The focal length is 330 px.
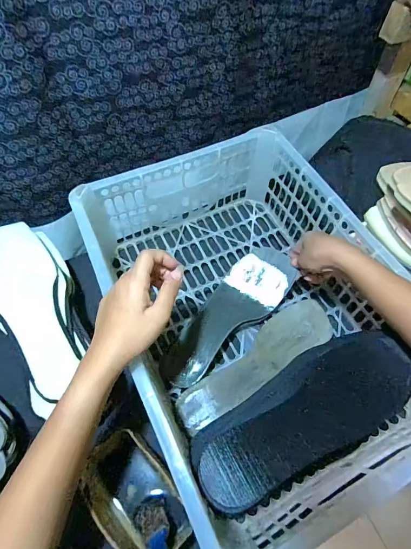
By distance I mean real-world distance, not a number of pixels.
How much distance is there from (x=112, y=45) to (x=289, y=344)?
20.01 inches

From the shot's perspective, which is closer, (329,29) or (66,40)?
(66,40)

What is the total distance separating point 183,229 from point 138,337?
0.989 feet

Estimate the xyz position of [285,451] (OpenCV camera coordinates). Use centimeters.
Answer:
(7.3, 16.0, 30.1)

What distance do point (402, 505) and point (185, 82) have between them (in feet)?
4.555

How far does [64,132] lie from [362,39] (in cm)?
64.0

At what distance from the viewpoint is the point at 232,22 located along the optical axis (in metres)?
0.552

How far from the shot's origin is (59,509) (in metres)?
0.260

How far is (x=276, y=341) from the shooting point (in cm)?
46.5

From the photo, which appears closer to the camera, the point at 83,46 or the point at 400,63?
the point at 83,46

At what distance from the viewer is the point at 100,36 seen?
0.481m

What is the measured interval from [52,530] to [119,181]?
0.373m

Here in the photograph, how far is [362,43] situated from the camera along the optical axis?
71.0 cm

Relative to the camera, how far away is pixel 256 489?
283 mm

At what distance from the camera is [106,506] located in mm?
358

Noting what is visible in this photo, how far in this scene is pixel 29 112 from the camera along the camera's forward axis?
490mm

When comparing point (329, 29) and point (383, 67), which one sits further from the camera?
point (383, 67)

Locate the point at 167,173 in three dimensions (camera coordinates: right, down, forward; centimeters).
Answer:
(-5.3, -14.2, 47.0)

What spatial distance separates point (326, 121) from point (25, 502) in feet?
3.117

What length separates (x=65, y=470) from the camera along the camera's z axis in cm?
26.6

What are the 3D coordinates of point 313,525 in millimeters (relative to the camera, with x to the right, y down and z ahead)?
(85, 198, 263)

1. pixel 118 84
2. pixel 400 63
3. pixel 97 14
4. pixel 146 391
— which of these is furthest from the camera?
pixel 400 63

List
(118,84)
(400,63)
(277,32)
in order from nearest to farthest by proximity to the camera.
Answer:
(118,84), (277,32), (400,63)
